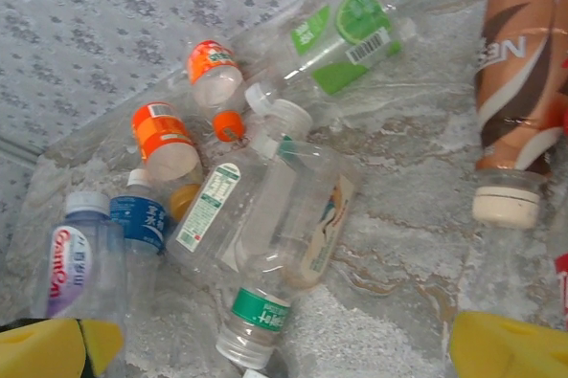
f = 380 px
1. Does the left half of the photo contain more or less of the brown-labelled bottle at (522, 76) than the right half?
less
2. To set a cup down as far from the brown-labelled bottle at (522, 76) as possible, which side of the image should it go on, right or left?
left
